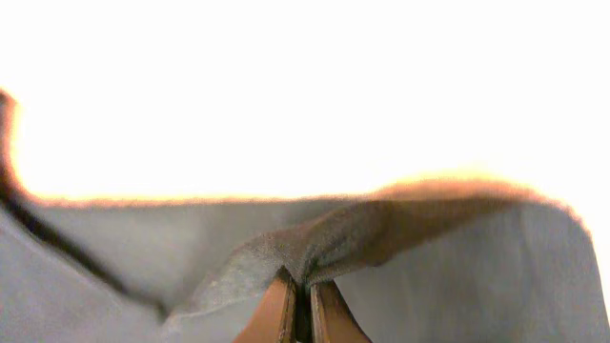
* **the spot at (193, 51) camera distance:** 21.1 centimeters.
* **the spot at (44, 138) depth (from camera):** 25.0 centimeters.
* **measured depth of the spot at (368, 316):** 18.6 centimeters.
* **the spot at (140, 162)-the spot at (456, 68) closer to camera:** The spot at (456, 68).
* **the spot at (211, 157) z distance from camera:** 21.0 centimeters.
